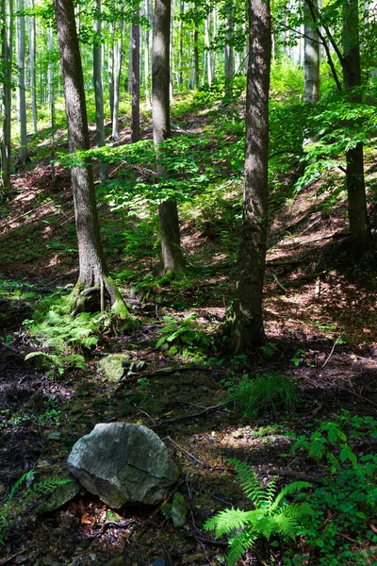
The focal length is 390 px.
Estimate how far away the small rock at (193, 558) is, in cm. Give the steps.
Endpoints: (181, 560), (206, 557)
True span ≈ 17.3 cm
Span in the image = sqrt((206 - 181)^2 + (560 - 557)^2) = 25 px
Depth = focal length * true span / span in the image = 390 * 17.3 / 25 = 269.9 cm
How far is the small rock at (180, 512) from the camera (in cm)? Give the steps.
Endpoints: (178, 492), (178, 527)
True span ≈ 28.1 cm
Span in the image = 527 - 492 = 35 px
Depth = focal length * true span / span in the image = 390 * 28.1 / 35 = 313.1 cm
